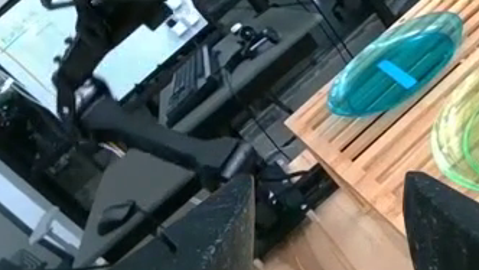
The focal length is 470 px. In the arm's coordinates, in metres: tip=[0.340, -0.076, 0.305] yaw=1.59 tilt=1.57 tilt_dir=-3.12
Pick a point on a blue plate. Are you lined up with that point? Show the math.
Blue plate: pixel (400, 62)
Spot straight below the gripper: below the image
Error right in the image ≈ 0.044 m
Error up in the image ≈ 0.376 m
Image right, in the arm's axes = (cos(yaw), sin(yaw)) = (cos(1.59), sin(1.59)) = (-0.019, 1.000)
Image up, in the arm's axes = (-sin(yaw), cos(yaw)) = (-1.000, -0.019)
Move = error right * image right + error up * image up = 0.044 * (-0.019, 1.000) + 0.376 * (-1.000, -0.019) = (-0.377, 0.037) m
Goal = tip + move = (0.340, -0.076) + (-0.377, 0.037) = (-0.037, -0.039) m
Length of the move = sqrt((-0.377)^2 + 0.037^2) = 0.379 m
Lined up (within 0.02 m)? 0.379 >= 0.02, so no
